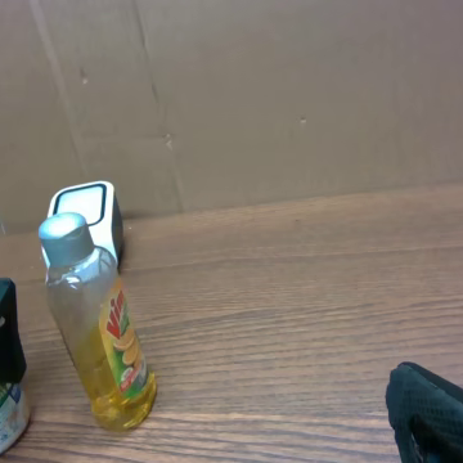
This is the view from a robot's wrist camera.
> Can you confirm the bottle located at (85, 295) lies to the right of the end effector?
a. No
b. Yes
a.
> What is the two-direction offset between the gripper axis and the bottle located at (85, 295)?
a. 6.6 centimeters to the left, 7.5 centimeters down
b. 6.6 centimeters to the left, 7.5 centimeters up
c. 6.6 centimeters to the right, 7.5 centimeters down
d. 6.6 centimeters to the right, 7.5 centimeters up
a.
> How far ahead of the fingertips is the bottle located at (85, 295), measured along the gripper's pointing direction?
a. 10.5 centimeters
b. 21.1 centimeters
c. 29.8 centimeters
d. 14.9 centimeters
d.
